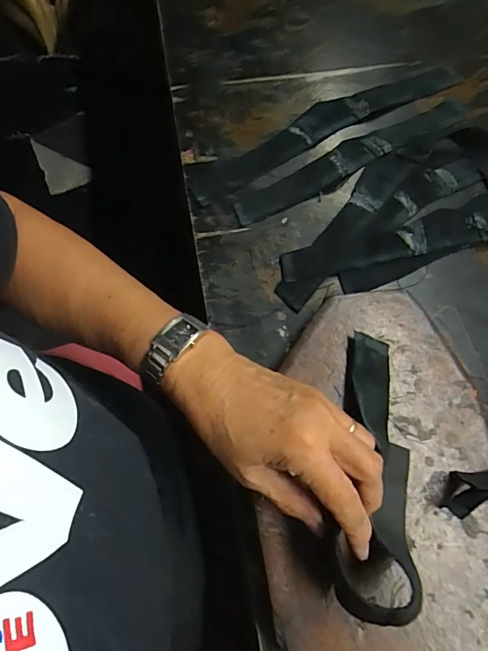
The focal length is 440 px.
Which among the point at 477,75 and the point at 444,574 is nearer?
the point at 444,574

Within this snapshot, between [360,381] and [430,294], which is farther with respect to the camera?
[430,294]

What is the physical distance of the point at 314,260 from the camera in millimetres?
381

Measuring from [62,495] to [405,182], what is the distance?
1.242ft

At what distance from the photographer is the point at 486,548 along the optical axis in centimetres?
29.5

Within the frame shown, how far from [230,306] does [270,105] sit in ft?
0.742

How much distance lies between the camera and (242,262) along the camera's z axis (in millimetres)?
383

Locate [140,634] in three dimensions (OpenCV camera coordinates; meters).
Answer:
(-0.058, 0.174, 0.244)

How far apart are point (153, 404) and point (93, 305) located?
13.7 centimetres

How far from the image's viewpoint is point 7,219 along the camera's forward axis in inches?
12.22

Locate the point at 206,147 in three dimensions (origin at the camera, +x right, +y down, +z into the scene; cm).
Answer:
(-3.8, -17.5, 42.5)

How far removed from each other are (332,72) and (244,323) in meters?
0.295

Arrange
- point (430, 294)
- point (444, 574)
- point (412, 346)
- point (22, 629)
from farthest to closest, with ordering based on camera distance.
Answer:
point (430, 294), point (412, 346), point (444, 574), point (22, 629)

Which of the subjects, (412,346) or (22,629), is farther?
(412,346)

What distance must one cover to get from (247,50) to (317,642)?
21.02 inches

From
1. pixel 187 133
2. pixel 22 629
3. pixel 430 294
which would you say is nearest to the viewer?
pixel 22 629

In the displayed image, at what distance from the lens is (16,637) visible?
0.576 feet

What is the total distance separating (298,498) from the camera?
10.65 inches

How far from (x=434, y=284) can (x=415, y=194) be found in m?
0.089

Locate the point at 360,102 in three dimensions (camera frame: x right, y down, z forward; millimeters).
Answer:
(116, -223, 440)

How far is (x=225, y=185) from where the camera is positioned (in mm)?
409

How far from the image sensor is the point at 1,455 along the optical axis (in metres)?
0.178

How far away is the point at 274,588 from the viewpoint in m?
0.281
